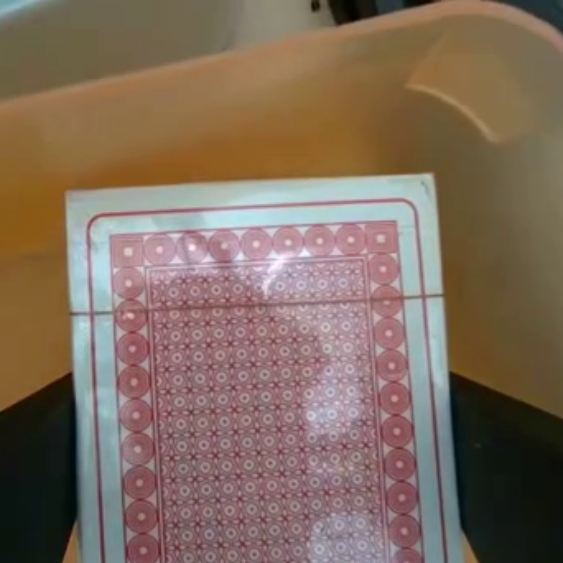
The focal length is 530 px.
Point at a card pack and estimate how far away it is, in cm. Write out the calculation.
Location: (264, 344)
Opposite edges: (74, 399), (448, 382)
Apparent size = √((448 − 74)² + (399 − 382)²) = 374 px
True size ≈ 6.4 cm
Distance from the camera = focal length × true size ÷ apparent size = 530 × 6.4 ÷ 374 = 9.1 cm
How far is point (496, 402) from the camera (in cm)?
8.6
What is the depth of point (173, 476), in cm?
8.8
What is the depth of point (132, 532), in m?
0.087
